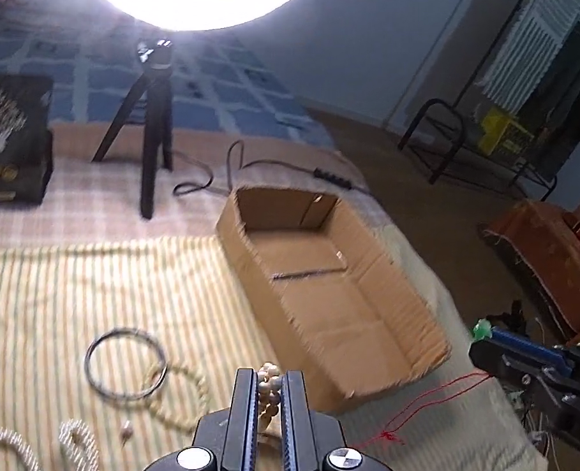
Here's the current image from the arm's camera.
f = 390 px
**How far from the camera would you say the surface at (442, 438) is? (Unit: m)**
about 0.365 metres

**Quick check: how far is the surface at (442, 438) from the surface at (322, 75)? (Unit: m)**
about 1.873 metres

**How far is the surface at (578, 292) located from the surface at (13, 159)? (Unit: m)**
about 1.832 metres

